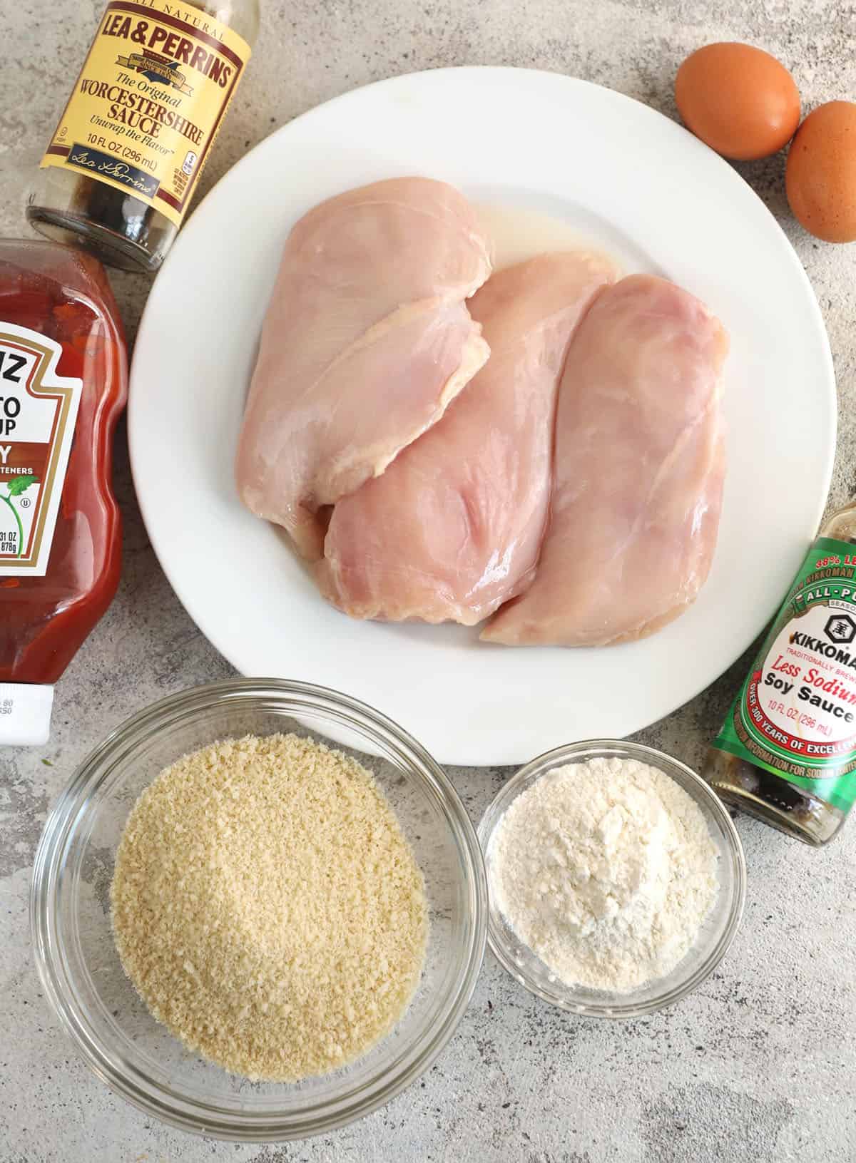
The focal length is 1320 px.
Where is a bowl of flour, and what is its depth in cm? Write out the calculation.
Pixel: (612, 877)
Endpoints: (572, 744), (649, 1012)
Apparent size = √((649 − 572)² + (1012 − 744)²) = 279 px
Physical size ≈ 11.0 cm
Distance from the camera = focal length × physical size / apparent size = 1320 × 11.0 / 279 = 52.0 cm
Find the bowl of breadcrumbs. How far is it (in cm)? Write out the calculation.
Pixel: (260, 910)
Endpoints: (249, 1140), (267, 683)
Apparent size = √((267 − 249)² + (1140 − 683)²) = 457 px
Physical size ≈ 17.0 cm
Distance from the camera = focal length × physical size / apparent size = 1320 × 17.0 / 457 = 49.1 cm
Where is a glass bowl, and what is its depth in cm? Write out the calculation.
Pixel: (105, 980)
Endpoints: (59, 1015), (457, 801)
Apparent size = √((457 − 59)² + (1015 − 801)²) = 452 px
Physical size ≈ 17.0 cm
Distance from the camera = focal length × physical size / apparent size = 1320 × 17.0 / 452 = 49.6 cm
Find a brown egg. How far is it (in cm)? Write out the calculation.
Pixel: (737, 100)
Endpoints: (683, 63), (792, 136)
Apparent size = √((792 − 683)² + (136 − 63)²) = 131 px
Physical size ≈ 5.3 cm
Distance from the camera = focal length × physical size / apparent size = 1320 × 5.3 / 131 = 53.4 cm
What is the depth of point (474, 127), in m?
0.536
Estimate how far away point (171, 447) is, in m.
0.530
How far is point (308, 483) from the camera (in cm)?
52.3
